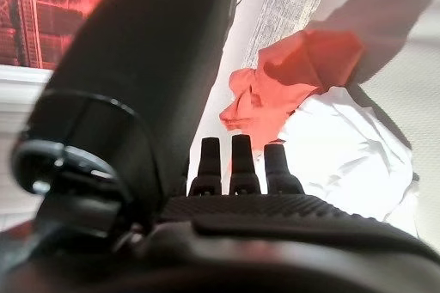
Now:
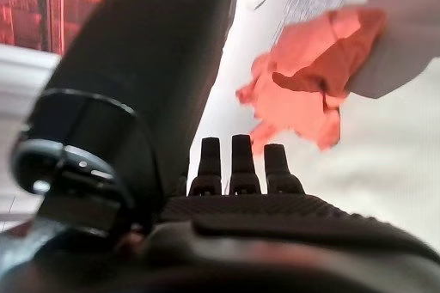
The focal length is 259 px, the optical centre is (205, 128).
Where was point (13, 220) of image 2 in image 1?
hidden
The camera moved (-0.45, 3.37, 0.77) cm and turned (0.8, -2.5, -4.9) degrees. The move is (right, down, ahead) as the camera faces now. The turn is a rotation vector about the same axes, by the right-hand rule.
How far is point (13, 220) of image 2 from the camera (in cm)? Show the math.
In image 1: hidden, so can't triangulate
Depth by eye ≈ 149.0 cm
